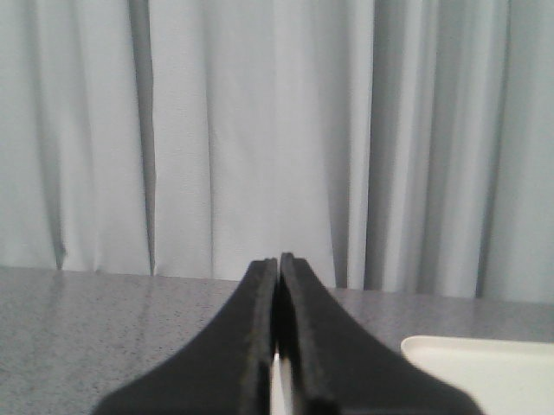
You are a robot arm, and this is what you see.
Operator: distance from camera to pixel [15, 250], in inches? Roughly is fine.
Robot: Around 25 inches
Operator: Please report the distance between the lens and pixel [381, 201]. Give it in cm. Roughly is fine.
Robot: Around 67 centimeters
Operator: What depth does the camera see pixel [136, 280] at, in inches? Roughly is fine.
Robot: Around 24 inches
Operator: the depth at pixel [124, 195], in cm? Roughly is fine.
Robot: Around 62 centimeters
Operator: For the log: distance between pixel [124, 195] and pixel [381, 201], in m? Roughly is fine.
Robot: Around 0.39 meters
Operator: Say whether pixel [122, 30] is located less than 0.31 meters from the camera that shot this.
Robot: No
